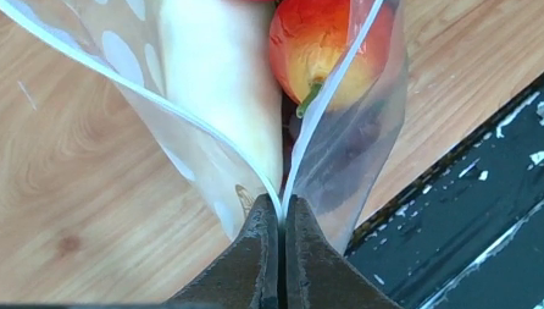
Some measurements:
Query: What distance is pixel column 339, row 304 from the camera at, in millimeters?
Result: 77 millimeters
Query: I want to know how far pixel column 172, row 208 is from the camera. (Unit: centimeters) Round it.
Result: 36 centimeters
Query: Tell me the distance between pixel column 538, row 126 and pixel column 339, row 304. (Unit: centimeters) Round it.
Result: 35 centimeters
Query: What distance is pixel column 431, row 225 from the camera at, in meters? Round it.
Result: 0.37 meters
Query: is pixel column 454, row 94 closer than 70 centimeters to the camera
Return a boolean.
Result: true
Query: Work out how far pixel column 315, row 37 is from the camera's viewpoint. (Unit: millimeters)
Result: 217 millimeters
